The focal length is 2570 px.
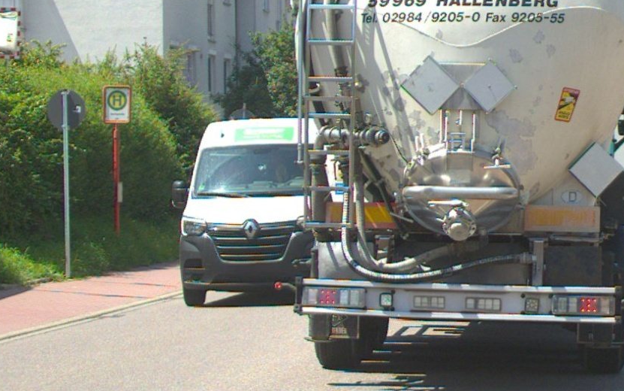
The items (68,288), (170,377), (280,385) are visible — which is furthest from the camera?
(68,288)

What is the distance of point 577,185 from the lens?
18.5 m

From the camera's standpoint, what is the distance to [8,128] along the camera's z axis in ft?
116

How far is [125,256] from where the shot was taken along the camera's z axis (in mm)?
41145

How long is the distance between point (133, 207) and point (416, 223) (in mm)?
27468

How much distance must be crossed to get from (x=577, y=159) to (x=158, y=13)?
52366mm

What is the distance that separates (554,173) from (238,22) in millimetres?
59350

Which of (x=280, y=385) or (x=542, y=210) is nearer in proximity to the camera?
(x=542, y=210)

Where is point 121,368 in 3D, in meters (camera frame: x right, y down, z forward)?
(-1.61, 1.46, 21.89)

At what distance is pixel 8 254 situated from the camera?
35916mm

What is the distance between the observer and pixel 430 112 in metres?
18.1

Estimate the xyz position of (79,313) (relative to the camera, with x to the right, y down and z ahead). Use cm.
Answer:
(-280, 141, 3138)

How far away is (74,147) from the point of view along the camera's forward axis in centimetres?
4145

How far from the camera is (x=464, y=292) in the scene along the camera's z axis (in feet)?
58.8

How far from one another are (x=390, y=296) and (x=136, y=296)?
1745cm

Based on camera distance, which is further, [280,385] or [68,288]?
[68,288]

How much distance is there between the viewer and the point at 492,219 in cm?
1795

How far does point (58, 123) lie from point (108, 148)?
1.64m

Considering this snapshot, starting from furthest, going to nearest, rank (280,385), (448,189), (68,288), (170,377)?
(68,288), (170,377), (280,385), (448,189)

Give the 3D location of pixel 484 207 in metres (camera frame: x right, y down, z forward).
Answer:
(1.20, 0.08, 17.90)

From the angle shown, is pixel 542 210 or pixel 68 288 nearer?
pixel 542 210

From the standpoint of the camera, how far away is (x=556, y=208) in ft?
61.2

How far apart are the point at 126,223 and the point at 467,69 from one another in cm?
2599
